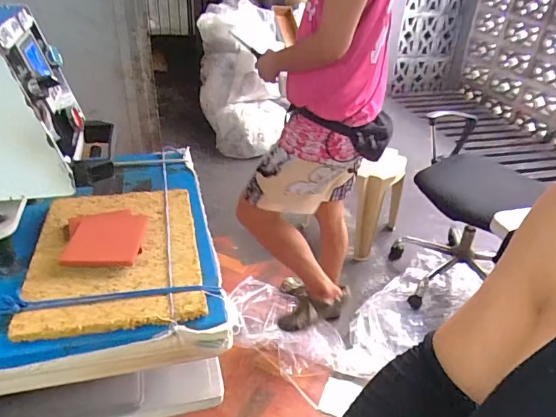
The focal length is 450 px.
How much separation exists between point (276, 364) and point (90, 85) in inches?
47.33

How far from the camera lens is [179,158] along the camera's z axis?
0.78 m

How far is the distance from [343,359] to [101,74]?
4.386ft

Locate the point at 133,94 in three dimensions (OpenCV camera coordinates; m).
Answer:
(-0.452, -0.356, 1.400)

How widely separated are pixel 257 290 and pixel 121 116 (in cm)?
101.9

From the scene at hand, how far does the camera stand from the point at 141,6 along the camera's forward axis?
1.29 meters

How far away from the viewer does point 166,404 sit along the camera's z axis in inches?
21.27

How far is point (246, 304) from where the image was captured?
6.505 ft

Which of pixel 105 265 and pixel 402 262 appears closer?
pixel 105 265

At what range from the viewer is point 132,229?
1.870 feet

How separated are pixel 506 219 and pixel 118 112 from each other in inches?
47.17

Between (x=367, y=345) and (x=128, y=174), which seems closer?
(x=128, y=174)

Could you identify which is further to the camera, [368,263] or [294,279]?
[368,263]

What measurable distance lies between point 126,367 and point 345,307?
1618mm

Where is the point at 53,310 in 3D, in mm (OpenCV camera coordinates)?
(-228, 104, 456)

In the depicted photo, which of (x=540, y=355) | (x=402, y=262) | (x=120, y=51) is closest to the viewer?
(x=540, y=355)

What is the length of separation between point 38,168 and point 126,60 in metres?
0.97

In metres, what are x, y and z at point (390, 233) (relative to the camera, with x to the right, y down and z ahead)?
(0.670, 0.152, 2.658)

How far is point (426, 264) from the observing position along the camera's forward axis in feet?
7.80

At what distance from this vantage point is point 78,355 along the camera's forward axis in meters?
0.44

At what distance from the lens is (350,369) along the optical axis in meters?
1.73

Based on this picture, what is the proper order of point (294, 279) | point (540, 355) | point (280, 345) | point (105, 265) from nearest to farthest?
point (540, 355), point (105, 265), point (280, 345), point (294, 279)

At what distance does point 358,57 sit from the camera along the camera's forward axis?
125.5 centimetres
